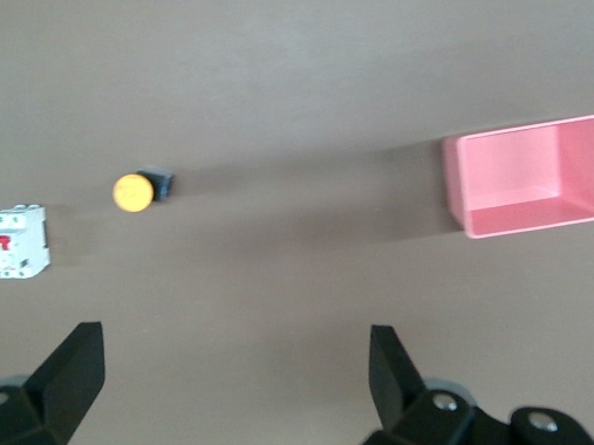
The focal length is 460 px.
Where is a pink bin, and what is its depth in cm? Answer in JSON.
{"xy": [524, 178], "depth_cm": 52.6}
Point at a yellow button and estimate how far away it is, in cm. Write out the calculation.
Position in the image: (134, 190)
Edge pixels: (113, 192), (152, 192)
Size in the image = 152 - 113 = 39 px
Physical size ≈ 4.1 cm
Depth = focal length * physical size / size in the image = 460 * 4.1 / 39 = 48.4 cm
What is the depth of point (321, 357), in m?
0.570
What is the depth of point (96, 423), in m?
0.596
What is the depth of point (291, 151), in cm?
53.0
